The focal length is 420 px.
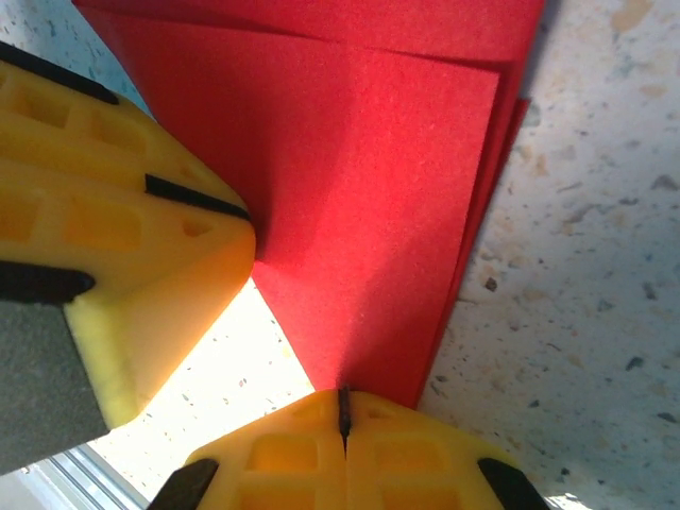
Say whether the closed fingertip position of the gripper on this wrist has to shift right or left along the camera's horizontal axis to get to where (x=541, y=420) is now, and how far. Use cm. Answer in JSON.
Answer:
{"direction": "right", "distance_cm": 3.2}

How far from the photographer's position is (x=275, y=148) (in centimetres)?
7.7

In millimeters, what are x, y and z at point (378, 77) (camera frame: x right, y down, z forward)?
(6, -27, 63)

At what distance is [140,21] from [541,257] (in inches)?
3.39

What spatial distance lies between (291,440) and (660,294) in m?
0.06

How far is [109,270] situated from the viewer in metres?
0.05

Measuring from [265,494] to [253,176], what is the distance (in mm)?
55

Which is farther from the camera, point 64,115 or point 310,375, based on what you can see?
point 310,375

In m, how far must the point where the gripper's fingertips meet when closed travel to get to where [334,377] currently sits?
0.009

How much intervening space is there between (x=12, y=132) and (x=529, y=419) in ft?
0.31

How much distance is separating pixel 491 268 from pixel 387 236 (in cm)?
1.8

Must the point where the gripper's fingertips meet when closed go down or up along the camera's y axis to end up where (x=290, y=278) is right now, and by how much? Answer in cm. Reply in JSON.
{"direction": "up", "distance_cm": 3.1}

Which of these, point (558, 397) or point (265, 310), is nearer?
point (558, 397)

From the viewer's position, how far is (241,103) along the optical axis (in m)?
0.08

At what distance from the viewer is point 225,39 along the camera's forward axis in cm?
7.5

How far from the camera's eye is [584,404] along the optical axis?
6.4 centimetres

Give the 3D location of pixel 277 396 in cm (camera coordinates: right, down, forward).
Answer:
(-1.7, 3.6, 10.8)

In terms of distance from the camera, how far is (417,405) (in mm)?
83

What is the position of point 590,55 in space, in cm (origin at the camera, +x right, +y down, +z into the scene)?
(3.0, -2.4, 4.9)

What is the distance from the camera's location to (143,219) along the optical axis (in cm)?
6.4

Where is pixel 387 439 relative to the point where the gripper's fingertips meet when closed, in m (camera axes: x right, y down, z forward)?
(0.006, -0.004, -0.023)

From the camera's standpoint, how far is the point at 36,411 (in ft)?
0.20

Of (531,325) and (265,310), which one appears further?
(265,310)

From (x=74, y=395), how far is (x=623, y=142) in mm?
82

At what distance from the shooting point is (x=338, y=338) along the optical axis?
0.282 feet
